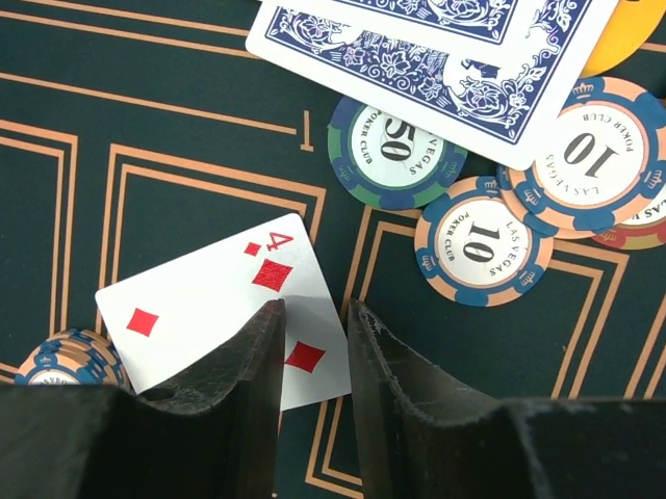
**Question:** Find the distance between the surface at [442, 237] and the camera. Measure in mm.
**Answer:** 138 mm

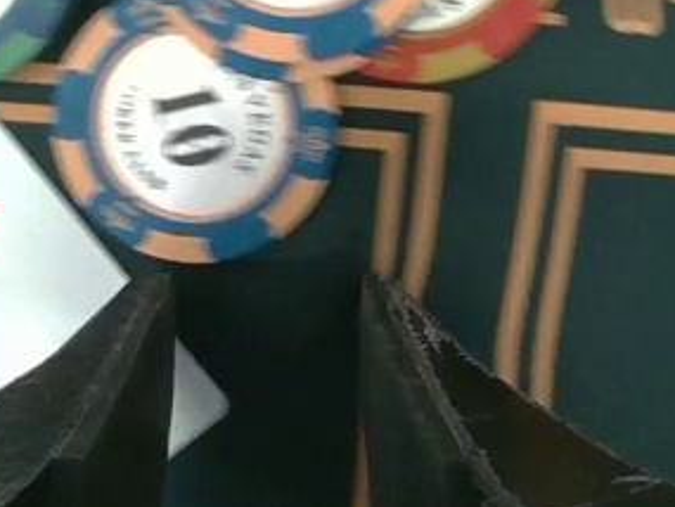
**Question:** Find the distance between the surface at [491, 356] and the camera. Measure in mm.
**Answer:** 154 mm

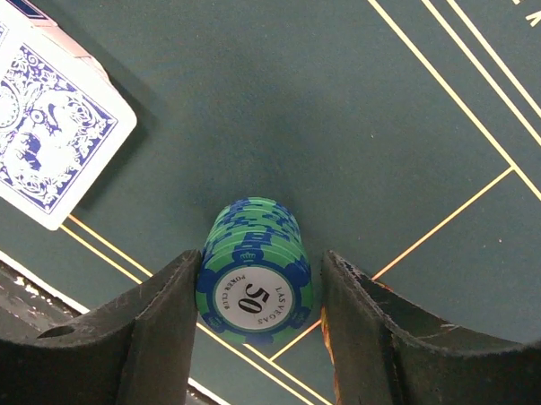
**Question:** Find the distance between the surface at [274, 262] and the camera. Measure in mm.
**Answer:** 125 mm

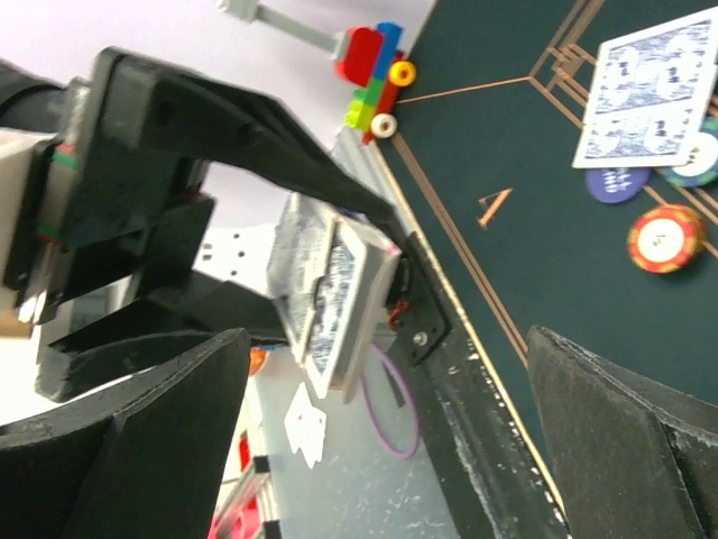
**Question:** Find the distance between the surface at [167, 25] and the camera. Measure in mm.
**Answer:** 576 mm

